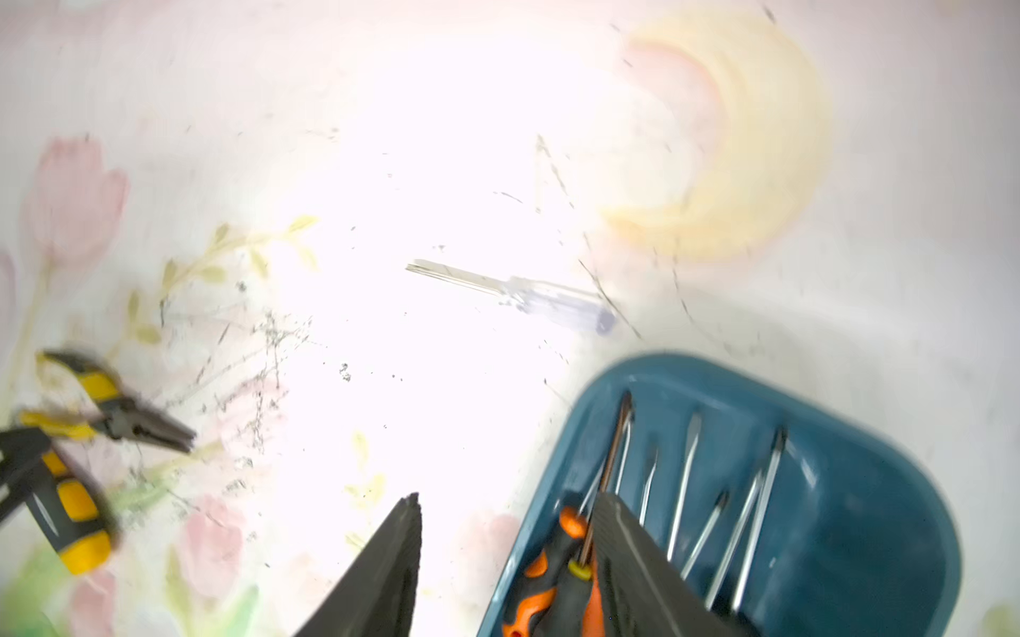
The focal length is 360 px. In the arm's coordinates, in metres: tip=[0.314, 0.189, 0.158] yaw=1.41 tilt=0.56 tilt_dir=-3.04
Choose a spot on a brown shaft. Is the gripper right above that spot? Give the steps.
Brown shaft: at (625, 401)
Where the gripper would land: (542, 412)
Error right in the image ≈ 0.052 m
Error up in the image ≈ 0.009 m
Image right, in the arm's axes = (cos(yaw), sin(yaw)) = (cos(1.41), sin(1.41)) = (0.160, 0.987)
Image up, in the arm's axes = (-sin(yaw), cos(yaw)) = (-0.987, 0.160)
Move = error right × image right + error up × image up = 0.052 × (0.160, 0.987) + 0.009 × (-0.987, 0.160) = (-0.001, 0.053) m
New position = tip + move = (0.314, 0.189) + (-0.001, 0.053) = (0.313, 0.242) m
Length of the move = √((-0.001)² + 0.053²) = 0.053 m
Lined up (within 0.02 m)? 0.053 ≥ 0.02, so no
